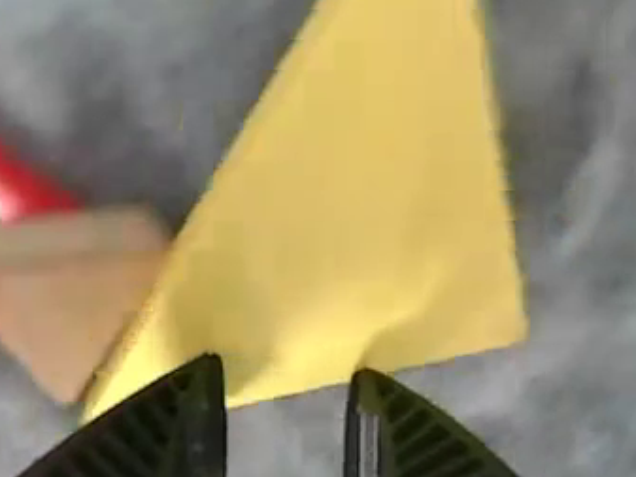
Prompt: Find the distance between pixel [244, 149] and the camera. Round it.
Response: 10 centimeters.

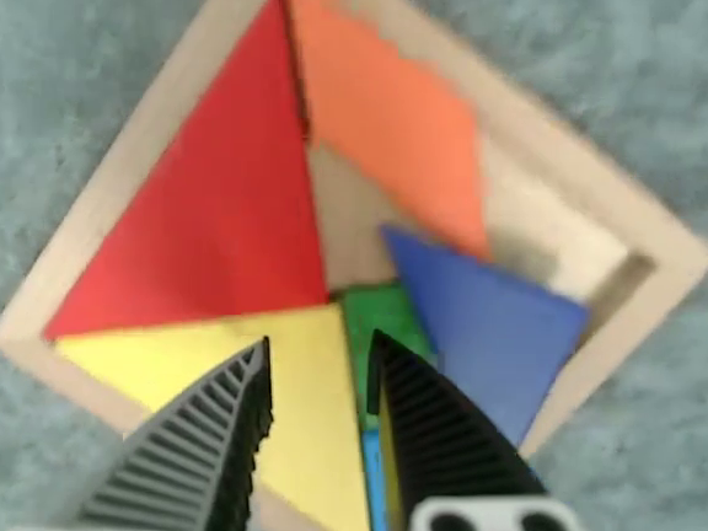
Prompt: Find the distance between pixel [554, 114] and the camera. Round it.
Response: 11 centimeters.

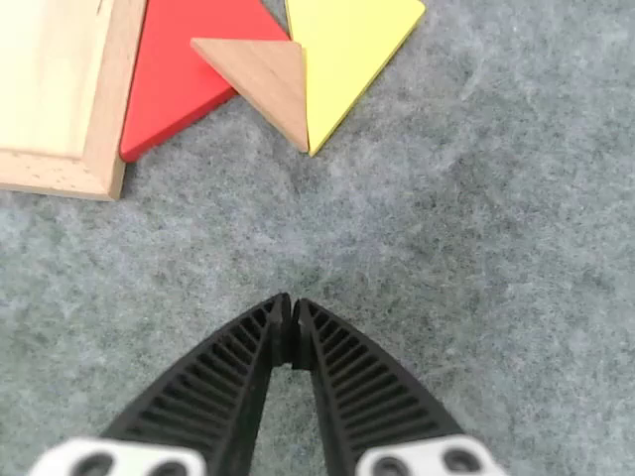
Prompt: Find the distance between pixel [372, 208] and the camera. Round it.
Response: 15 centimeters.

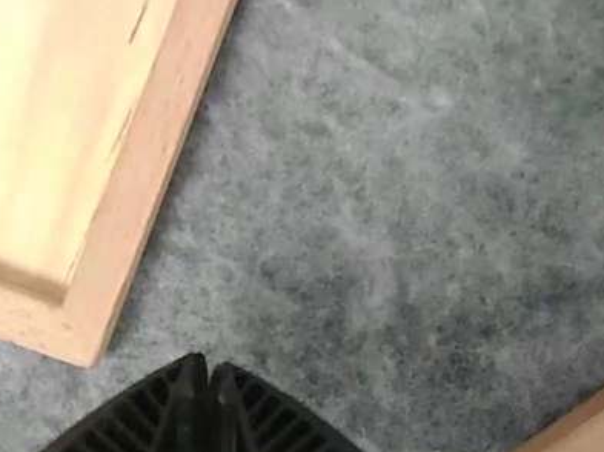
Prompt: Find the distance between pixel [426, 408] and the camera. Round it.
Response: 15 centimeters.

